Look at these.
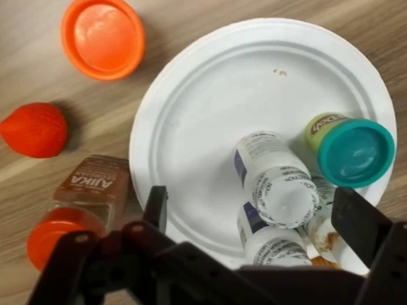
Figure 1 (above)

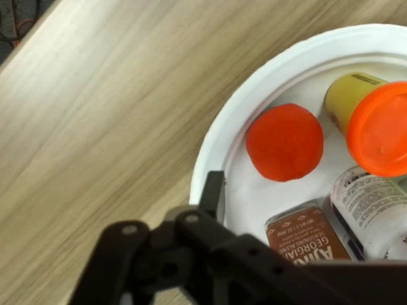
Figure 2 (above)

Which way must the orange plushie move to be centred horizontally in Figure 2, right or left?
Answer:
Left
